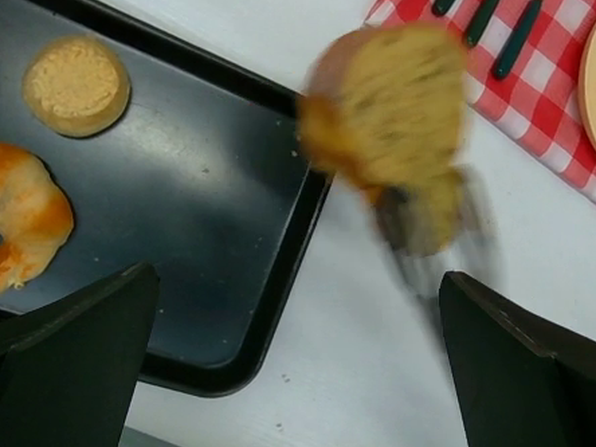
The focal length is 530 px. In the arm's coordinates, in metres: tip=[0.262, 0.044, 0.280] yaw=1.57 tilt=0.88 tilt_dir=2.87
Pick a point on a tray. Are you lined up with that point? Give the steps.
Tray: pixel (199, 187)
Going straight down, the gripper lands at: (203, 224)
Error right in the picture: about -0.003 m
Error up in the picture: about 0.028 m
Picture right, in the arm's axes = (cos(yaw), sin(yaw)) = (cos(1.57), sin(1.57)) = (0.001, 1.000)
Picture up, in the arm's axes = (-sin(yaw), cos(yaw)) = (-1.000, 0.001)
Move = error right * picture right + error up * picture up = -0.003 * (0.001, 1.000) + 0.028 * (-1.000, 0.001) = (-0.028, -0.003) m
New position = tip + move = (0.262, 0.044) + (-0.028, -0.003) = (0.234, 0.041) m
Distance to move = sqrt((-0.028)^2 + (-0.003)^2) = 0.028 m
Lined up (within 0.02 m)? 0.028 >= 0.02, so no
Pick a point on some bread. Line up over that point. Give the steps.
Bread: pixel (77, 79)
Going straight down, the gripper lands at: (203, 224)
Error right in the picture: about -0.084 m
Error up in the picture: about 0.097 m
Picture right, in the arm's axes = (cos(yaw), sin(yaw)) = (cos(1.57), sin(1.57)) = (0.001, 1.000)
Picture up, in the arm's axes = (-sin(yaw), cos(yaw)) = (-1.000, 0.001)
Move = error right * picture right + error up * picture up = -0.084 * (0.001, 1.000) + 0.097 * (-1.000, 0.001) = (-0.097, -0.084) m
New position = tip + move = (0.262, 0.044) + (-0.097, -0.084) = (0.165, -0.040) m
Distance to move = sqrt((-0.097)^2 + (-0.084)^2) = 0.128 m
Lined up to begin with (within 0.02 m)? 0.128 >= 0.02, so no
